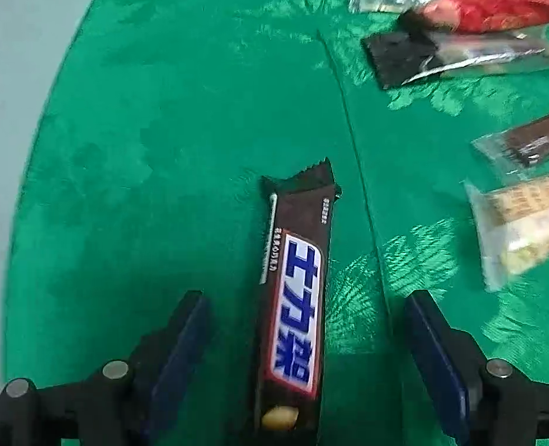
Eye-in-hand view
| Euclidean distance the chocolate bar near (294,316) to the bed near (194,82) (millimetres) | 134 |
| the spot at pixel (486,296) ↔ the spot at pixel (282,379) distance (millimetres) | 83 |
| the bed near (194,82) depth (from camera) (millimetres) | 178 |
| the spot at pixel (351,97) z distance from camera (millimetres) | 165 |
